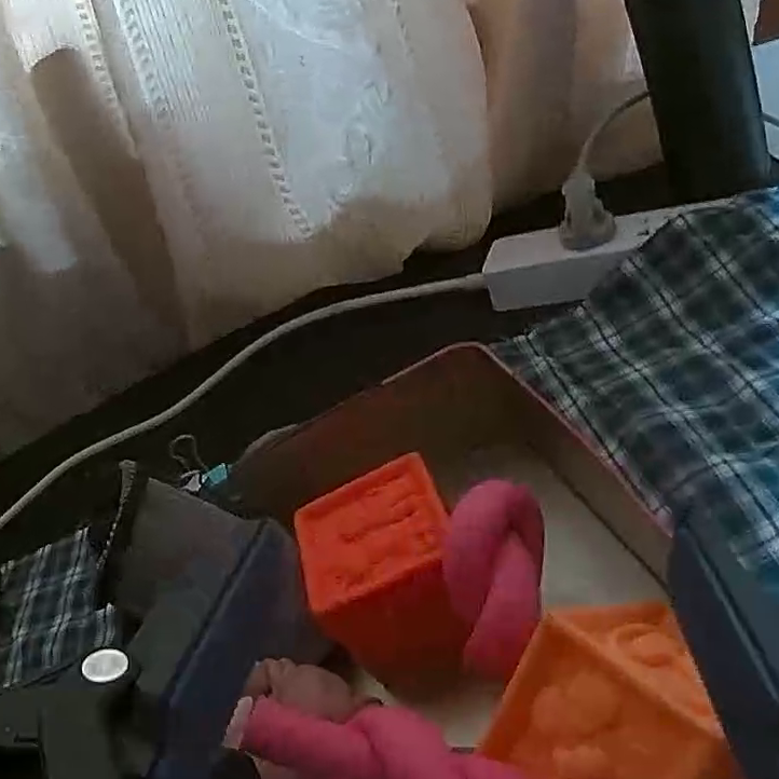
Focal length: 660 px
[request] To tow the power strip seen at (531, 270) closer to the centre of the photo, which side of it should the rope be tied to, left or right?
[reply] left
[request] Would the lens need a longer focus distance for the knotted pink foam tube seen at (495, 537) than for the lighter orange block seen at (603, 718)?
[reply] yes
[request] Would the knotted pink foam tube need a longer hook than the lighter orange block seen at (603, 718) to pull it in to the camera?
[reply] yes
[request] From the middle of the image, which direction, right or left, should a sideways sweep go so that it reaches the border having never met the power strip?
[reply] left
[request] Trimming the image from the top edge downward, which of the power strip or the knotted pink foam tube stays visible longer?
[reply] the knotted pink foam tube
